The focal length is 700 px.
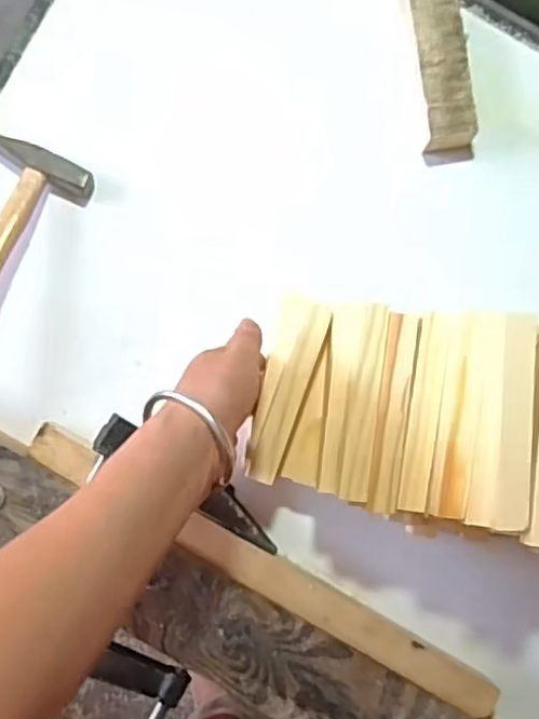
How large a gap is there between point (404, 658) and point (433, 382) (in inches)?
8.82

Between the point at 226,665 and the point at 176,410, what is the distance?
0.238 m

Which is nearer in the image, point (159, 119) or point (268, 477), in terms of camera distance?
point (268, 477)

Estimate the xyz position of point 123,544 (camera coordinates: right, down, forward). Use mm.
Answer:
(-73, 93, 341)

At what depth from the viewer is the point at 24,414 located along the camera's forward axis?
1.894 ft

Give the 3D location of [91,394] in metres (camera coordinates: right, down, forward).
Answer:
(-0.151, 0.031, 0.584)

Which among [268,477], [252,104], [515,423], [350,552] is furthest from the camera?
[252,104]

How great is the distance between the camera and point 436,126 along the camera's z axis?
0.587 meters

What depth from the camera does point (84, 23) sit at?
62.5 centimetres

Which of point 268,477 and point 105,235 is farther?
point 105,235

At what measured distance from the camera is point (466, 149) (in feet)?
1.999

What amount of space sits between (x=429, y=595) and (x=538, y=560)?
3.80 inches

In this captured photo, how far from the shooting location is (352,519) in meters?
0.590

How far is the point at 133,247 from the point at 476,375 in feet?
1.029

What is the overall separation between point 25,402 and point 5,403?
16 millimetres

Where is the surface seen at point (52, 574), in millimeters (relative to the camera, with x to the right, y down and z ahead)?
(-98, 97, 304)

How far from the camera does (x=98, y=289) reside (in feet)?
1.974

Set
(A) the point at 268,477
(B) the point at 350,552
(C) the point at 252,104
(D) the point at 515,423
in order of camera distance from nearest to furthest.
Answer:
(D) the point at 515,423 → (A) the point at 268,477 → (B) the point at 350,552 → (C) the point at 252,104

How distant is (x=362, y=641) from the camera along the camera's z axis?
1.756ft

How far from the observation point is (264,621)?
0.526 m

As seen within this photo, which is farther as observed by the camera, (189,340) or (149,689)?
(189,340)

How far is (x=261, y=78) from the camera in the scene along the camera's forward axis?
0.659 m

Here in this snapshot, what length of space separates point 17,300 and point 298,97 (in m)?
0.309
